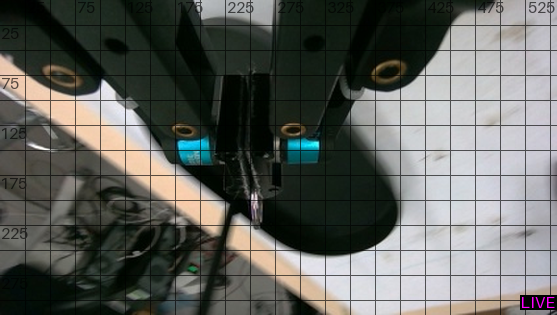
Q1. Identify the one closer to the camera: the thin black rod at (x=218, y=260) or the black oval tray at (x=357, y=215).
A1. the thin black rod

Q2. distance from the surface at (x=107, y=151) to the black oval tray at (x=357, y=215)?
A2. 30.6 centimeters

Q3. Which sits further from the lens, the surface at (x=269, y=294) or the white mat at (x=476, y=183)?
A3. the surface at (x=269, y=294)

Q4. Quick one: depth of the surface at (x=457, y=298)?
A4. 44.2 centimeters

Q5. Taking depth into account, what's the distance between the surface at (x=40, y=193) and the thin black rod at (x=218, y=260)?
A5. 174.5 centimeters

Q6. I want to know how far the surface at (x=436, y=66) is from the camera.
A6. 22.1 centimeters

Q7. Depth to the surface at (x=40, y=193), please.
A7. 149.5 centimeters

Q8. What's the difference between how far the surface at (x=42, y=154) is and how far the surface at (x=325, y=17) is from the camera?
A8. 126.1 centimeters

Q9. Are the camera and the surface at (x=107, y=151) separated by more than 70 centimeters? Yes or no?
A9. no

